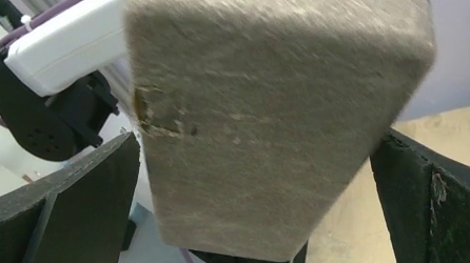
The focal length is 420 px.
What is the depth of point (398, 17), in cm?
8.3
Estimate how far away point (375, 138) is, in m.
0.106
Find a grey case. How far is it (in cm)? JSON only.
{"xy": [280, 40], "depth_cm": 8.1}
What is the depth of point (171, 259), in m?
0.729
